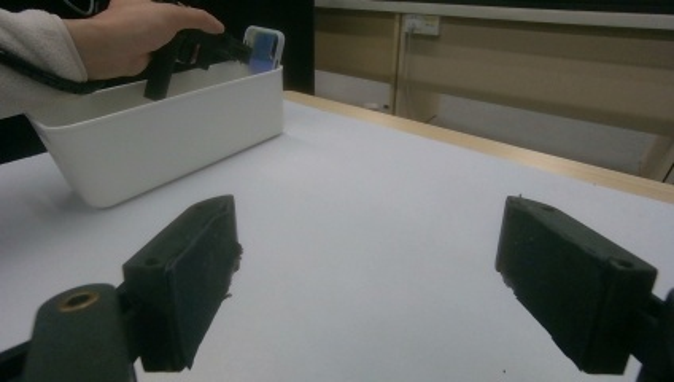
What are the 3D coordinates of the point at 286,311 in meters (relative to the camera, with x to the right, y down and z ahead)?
(-0.036, 0.088, 0.253)

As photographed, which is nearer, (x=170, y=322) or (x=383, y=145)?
(x=170, y=322)

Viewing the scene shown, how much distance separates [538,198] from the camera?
1.214 ft

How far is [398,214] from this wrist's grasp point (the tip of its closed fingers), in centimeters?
24.2

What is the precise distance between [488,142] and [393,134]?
0.549 feet

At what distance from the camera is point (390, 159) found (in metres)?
0.443

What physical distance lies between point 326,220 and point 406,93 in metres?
1.780

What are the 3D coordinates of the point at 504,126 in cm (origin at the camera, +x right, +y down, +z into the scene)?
(97.9, -37.3, 200.3)

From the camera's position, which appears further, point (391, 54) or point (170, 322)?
point (391, 54)

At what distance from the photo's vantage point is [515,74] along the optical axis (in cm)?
162.8

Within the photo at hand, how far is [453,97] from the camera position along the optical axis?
6.823 ft

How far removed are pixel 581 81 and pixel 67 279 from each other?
1885mm

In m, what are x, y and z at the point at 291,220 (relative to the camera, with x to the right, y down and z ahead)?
(-0.044, 0.029, 0.342)

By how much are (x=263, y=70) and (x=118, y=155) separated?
22.9 cm

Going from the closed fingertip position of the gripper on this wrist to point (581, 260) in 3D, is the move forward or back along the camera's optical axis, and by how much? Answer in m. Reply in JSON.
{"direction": "back", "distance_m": 0.042}

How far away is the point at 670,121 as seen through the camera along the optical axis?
1.441 m

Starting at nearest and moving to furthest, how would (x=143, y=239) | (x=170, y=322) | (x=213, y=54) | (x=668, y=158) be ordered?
(x=170, y=322)
(x=143, y=239)
(x=213, y=54)
(x=668, y=158)

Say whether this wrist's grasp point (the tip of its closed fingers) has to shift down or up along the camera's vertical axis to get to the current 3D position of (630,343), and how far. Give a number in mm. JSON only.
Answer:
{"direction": "down", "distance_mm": 23}

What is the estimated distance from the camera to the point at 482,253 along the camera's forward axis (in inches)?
11.80

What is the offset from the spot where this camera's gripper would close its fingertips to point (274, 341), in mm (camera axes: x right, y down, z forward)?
(-51, 95, 121)

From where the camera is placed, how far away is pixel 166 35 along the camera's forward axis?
35.9 cm

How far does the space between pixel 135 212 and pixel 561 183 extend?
0.467 metres

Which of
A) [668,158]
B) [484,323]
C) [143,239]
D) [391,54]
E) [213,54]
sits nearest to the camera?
[484,323]

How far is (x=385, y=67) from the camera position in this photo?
1.898m

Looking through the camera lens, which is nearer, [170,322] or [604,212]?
[170,322]

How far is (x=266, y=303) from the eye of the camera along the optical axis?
0.848 feet

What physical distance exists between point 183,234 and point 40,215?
39.0cm
